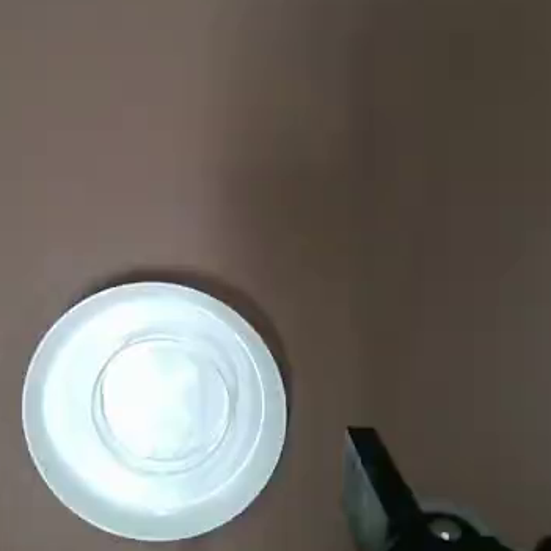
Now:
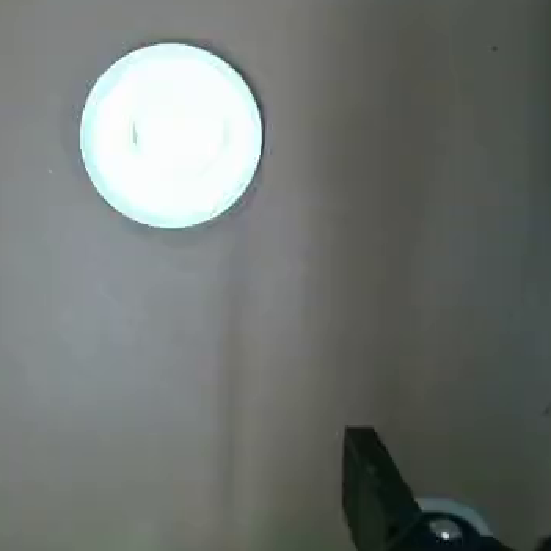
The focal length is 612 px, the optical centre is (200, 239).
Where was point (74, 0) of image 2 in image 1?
[14, 220]
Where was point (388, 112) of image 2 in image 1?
[468, 367]
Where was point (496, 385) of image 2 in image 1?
out of view
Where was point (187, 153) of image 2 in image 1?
[178, 431]
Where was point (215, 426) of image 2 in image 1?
out of view
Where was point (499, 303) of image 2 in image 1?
out of view
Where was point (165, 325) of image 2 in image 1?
out of view
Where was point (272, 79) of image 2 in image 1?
[297, 324]
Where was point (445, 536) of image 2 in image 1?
on the gripper
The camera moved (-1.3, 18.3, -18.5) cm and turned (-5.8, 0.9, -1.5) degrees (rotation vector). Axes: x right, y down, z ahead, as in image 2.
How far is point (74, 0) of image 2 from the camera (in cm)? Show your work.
In image 1: (14, 220)
Lens distortion: small
Corrected for the turn = (14, 220) rotated by (5.8, -0.9, 1.5) degrees = (3, 152)
Shift in y = 152 − 0 = 152 px
Pixels from centre = 152 − 239 = -87 px
Depth = (focal length × move down − pixels from centre × move ahead) ÷ shift = (612 × 18.3 − (-87) × (-18.5)) ÷ 152 = (11199.6 − 1609.5) ÷ 152 = 9590.1 ÷ 152 = 63.1 cm
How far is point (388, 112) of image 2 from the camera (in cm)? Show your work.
In image 1: (468, 367)
Lens distortion: small
Corrected for the turn = (468, 367) rotated by (5.8, -0.9, 1.5) degrees = (450, 309)
Shift in y = 309 − 112 = 197 px
Pixels from centre = 309 − 239 = 70 px
Depth = (focal length × move down − pixels from centre × move ahead) ÷ shift = (612 × 18.3 − 70 × (-18.5)) ÷ 197 = (11199.6 − (-1295)) ÷ 197 = 12494.6 ÷ 197 = 63.4 cm
